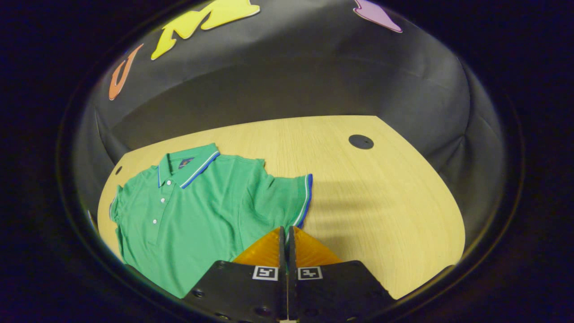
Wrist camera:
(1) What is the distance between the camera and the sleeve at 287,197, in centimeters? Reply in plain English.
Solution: The range from the camera to the sleeve at 287,197 is 18.3 centimeters.
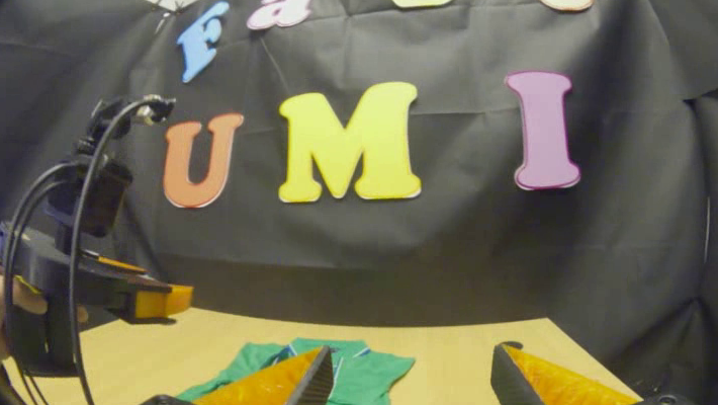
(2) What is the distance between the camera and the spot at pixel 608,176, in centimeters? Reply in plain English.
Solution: The range from the camera to the spot at pixel 608,176 is 59.0 centimeters.
